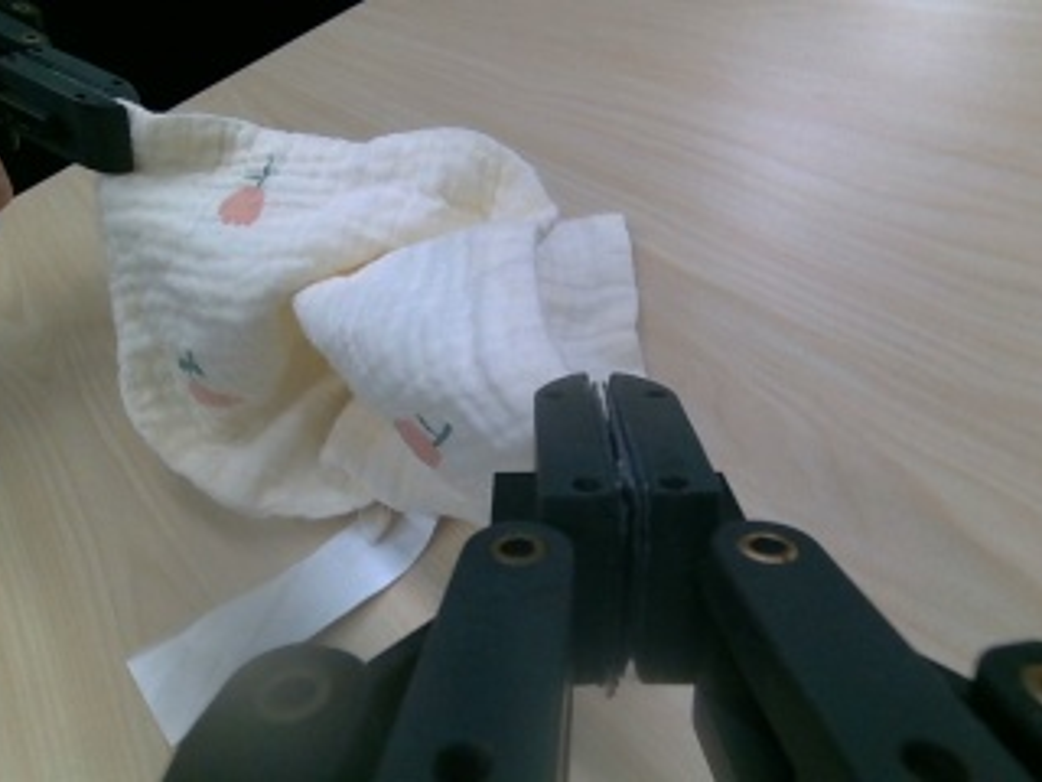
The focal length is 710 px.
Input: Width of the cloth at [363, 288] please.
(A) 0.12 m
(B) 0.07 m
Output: (A) 0.12 m
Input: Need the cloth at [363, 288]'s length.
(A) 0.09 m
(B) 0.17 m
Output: (B) 0.17 m
